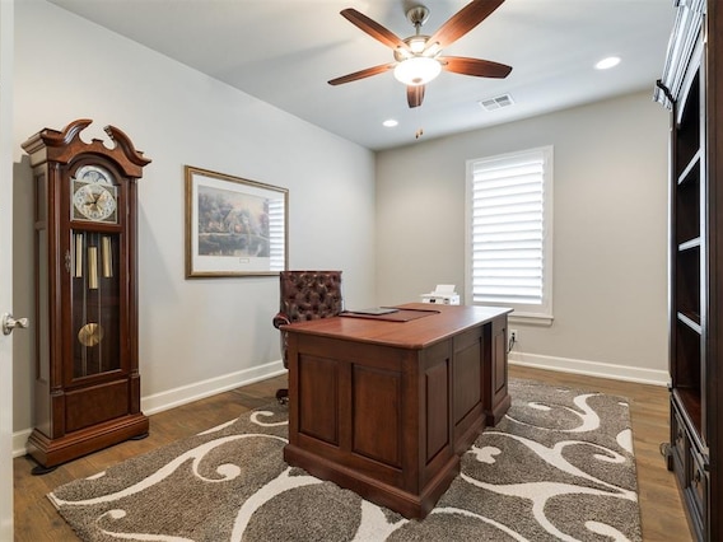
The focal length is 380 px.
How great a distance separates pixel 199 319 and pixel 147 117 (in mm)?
1620

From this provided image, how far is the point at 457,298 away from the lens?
4.27 metres

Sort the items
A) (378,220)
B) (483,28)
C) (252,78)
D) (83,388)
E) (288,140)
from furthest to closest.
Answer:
1. (378,220)
2. (288,140)
3. (252,78)
4. (483,28)
5. (83,388)

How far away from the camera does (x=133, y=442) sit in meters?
2.36

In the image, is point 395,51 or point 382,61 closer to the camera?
point 395,51

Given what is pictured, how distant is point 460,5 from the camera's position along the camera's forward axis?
236 cm

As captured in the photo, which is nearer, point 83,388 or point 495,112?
point 83,388

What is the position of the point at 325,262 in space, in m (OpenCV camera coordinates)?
(-0.43, -0.10, 4.52)

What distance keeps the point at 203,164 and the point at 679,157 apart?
322 centimetres

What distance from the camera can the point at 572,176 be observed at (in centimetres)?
395

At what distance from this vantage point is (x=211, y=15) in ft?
8.02

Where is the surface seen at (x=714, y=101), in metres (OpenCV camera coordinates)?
(1.05, -0.51, 1.17)

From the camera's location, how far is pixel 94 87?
99.5 inches

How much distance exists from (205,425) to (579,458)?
92.4 inches

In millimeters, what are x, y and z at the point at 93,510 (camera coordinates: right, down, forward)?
(-1183, 1059, 1654)

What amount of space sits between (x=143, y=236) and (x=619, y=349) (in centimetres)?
433

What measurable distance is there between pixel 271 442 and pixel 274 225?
2163 mm

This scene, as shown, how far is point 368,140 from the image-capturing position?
4.87 metres

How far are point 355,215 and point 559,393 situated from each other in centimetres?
302

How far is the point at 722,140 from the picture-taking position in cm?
117

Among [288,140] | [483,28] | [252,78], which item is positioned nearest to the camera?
[483,28]

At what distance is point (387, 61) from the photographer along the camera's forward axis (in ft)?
9.83

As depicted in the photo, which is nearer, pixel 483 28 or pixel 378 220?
pixel 483 28
